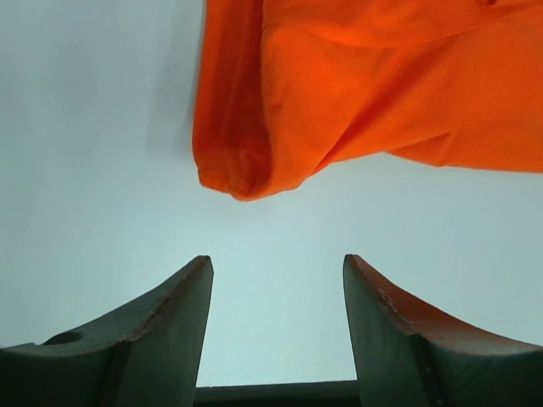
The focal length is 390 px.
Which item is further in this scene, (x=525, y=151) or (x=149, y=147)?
(x=525, y=151)

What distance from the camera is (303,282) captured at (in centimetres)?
28.7

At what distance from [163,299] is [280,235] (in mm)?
174

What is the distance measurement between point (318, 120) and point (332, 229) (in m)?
0.083

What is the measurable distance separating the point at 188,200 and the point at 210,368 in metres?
0.133

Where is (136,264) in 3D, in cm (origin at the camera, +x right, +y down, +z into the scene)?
(-8.6, 3.9, 25.0)

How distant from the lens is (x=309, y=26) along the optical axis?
21.7 centimetres

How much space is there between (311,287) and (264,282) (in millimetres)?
37

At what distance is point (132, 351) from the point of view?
70 mm

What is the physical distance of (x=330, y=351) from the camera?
315 mm

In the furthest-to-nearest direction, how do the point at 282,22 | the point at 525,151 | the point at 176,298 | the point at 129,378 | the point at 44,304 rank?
the point at 525,151 → the point at 44,304 → the point at 282,22 → the point at 176,298 → the point at 129,378

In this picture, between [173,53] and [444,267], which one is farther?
[444,267]

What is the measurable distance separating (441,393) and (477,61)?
0.844 ft

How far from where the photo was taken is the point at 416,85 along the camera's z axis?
251 millimetres

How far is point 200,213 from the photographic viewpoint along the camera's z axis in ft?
0.823

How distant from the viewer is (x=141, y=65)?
0.218m

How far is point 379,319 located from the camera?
0.316ft

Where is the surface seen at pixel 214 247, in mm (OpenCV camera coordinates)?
(-38, 29, 260)

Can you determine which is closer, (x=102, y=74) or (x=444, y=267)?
(x=102, y=74)

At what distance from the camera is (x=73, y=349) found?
0.062 metres

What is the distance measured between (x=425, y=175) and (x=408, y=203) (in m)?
0.024

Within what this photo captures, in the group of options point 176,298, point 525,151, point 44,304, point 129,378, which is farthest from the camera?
point 525,151

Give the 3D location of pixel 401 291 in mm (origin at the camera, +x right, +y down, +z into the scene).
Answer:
(35, 24, 104)
